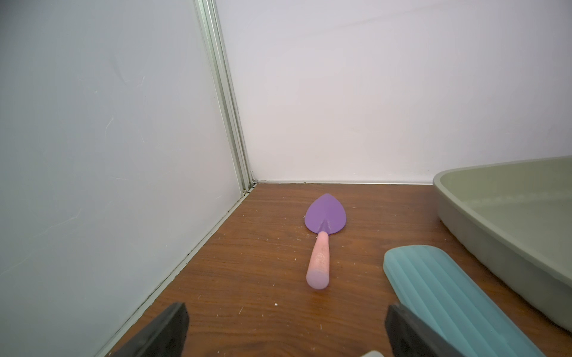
With the gripper as reference, the blue case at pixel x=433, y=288 sits to the right.
In this image, the pink handle sits on the gripper's right.
From where the picture was taken, the pink handle is about 23.3 cm away.
